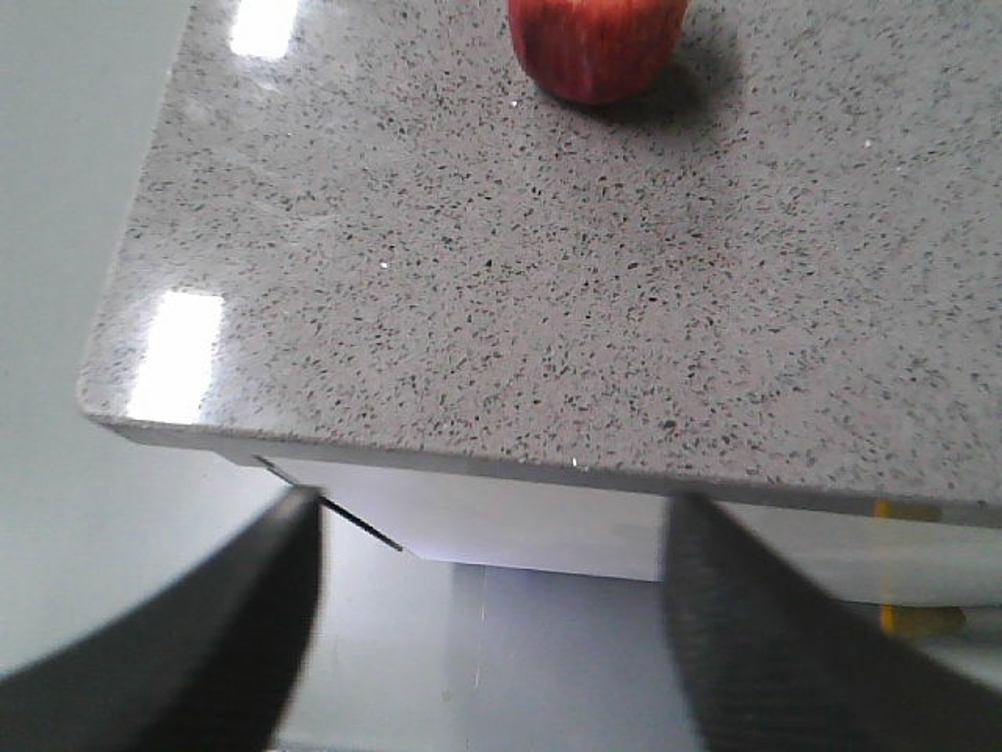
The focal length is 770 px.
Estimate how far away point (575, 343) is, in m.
0.287
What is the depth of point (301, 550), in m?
0.101
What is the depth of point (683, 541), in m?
0.105
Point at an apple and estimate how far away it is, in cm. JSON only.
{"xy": [589, 50], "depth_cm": 28.7}
